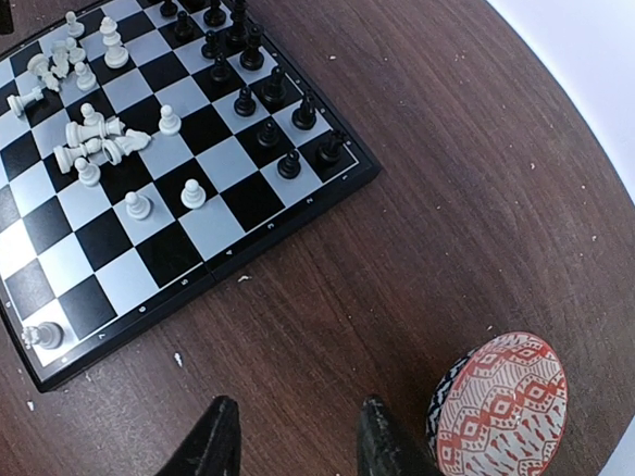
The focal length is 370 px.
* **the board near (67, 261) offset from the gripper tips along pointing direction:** 0.113 meters
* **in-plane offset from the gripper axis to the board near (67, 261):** left 0.146 meters, then down 0.023 meters
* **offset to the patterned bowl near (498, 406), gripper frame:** right 0.155 meters, then down 0.137 meters, then forward 0.085 meters
